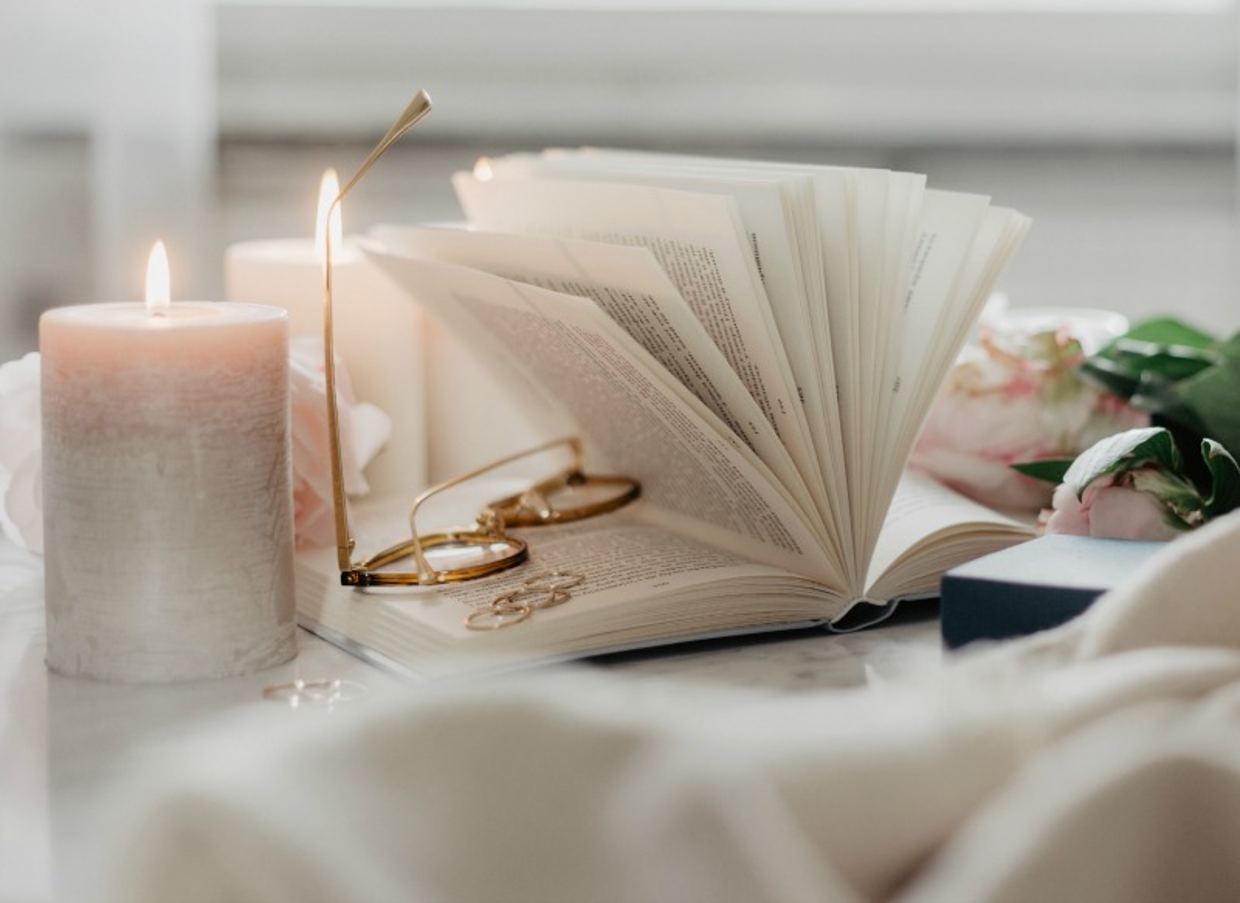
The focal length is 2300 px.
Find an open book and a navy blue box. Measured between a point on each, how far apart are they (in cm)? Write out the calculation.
Open book: pixel (702, 392), depth: about 67.7 cm
Navy blue box: pixel (1034, 586), depth: about 57.9 cm
Offset across the image: about 9.5 cm
Depth offset = 67.7 - 57.9 = 9.8 cm
Straight-line distance = sqrt(offset across the image^2 + depth offset^2) = sqrt(9.5^2 + 9.8^2) = 13.6 cm
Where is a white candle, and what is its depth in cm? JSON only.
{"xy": [166, 490], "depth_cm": 60.6}
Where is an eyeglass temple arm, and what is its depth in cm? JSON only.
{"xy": [327, 329], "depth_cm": 67.2}
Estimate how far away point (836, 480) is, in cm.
65.7
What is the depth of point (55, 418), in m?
0.62
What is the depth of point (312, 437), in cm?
71.3
